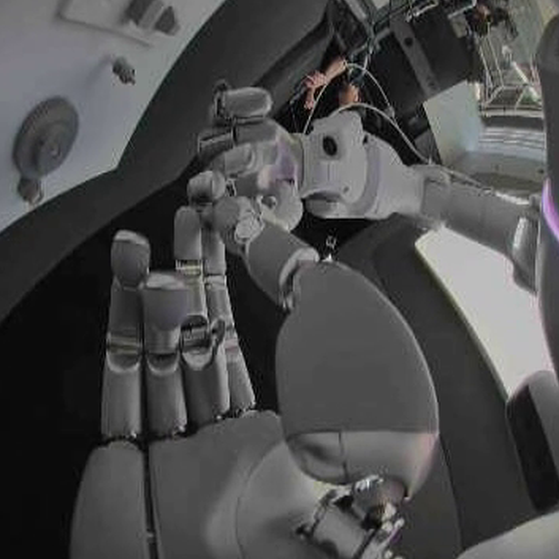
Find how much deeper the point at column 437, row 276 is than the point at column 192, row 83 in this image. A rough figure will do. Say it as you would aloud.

One thousand three hundred twenty-four millimetres

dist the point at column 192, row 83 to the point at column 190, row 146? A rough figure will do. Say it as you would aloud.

Two hundred eighty-two millimetres

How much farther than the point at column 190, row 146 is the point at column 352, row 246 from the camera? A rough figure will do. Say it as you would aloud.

Two thousand one hundred fifty-nine millimetres

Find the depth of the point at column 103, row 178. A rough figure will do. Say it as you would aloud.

Two hundred thirty-seven millimetres

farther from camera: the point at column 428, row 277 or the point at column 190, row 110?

The point at column 428, row 277

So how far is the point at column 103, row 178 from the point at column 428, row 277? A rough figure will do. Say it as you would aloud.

Two thousand two hundred one millimetres

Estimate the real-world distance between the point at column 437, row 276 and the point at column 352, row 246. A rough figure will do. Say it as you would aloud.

One thousand two hundred sixteen millimetres

